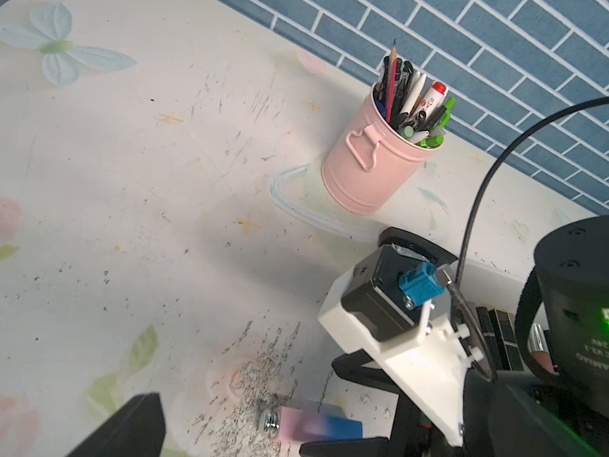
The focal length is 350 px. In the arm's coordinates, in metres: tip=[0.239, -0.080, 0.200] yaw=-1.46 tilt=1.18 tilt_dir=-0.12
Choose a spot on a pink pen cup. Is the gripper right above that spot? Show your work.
Pink pen cup: at (374, 160)
Going straight down, the gripper lands at: (186, 450)
Gap right in the image ≈ 0.117 m
Gap up in the image ≈ 0.224 m
Image right, in the arm's axes = (cos(yaw), sin(yaw)) = (cos(-1.46), sin(-1.46)) = (0.111, -0.994)
Image up, in the arm's axes = (-sin(yaw), cos(yaw)) = (0.994, 0.111)
Move = gap right * image right + gap up * image up = 0.117 * (0.111, -0.994) + 0.224 * (0.994, 0.111) = (0.236, -0.091) m
New position = tip + move = (0.239, -0.080) + (0.236, -0.091) = (0.475, -0.171) m
Length of the move = sqrt(0.236^2 + (-0.091)^2) = 0.253 m
Lined up (within 0.02 m)? 0.253 >= 0.02, so no
